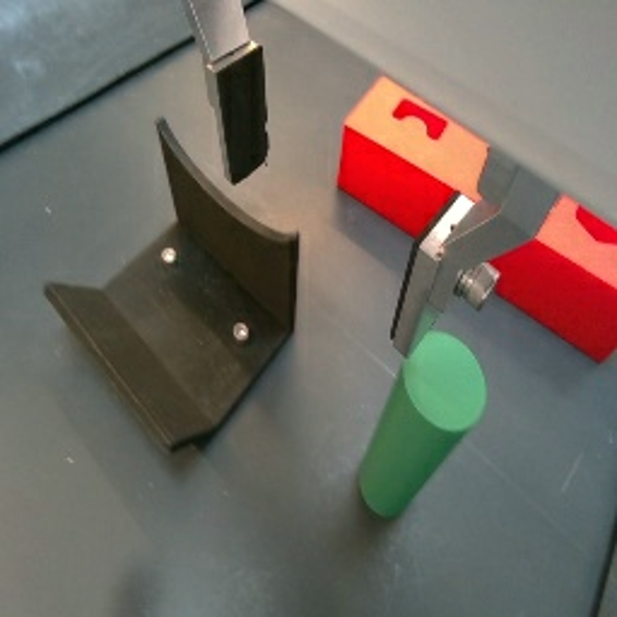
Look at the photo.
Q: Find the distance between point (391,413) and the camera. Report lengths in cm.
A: 16.1cm.
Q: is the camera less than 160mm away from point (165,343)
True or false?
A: False.
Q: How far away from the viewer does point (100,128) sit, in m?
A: 0.356m.
